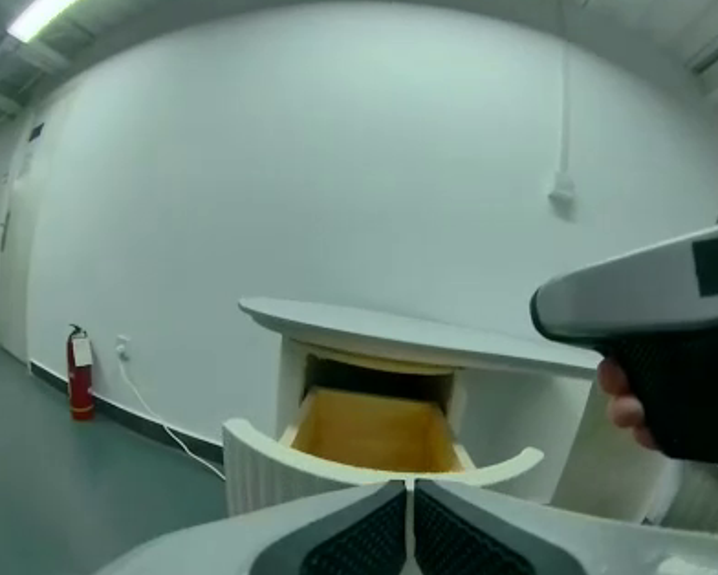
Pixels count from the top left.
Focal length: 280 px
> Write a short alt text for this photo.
Wide-angle view of an open drawer near a white wall
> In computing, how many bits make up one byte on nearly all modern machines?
Eight bits
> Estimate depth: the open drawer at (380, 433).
0.438 metres
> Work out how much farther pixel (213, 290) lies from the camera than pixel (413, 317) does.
0.168 metres
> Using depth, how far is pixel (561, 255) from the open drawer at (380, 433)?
0.892 metres
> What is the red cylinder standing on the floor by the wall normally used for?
It is used to put out small fires.
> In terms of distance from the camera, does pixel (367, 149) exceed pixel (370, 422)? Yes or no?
yes
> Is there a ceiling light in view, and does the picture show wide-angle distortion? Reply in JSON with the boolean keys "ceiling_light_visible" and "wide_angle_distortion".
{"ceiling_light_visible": true, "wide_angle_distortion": true}
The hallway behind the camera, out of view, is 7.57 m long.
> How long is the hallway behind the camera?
7.57 m
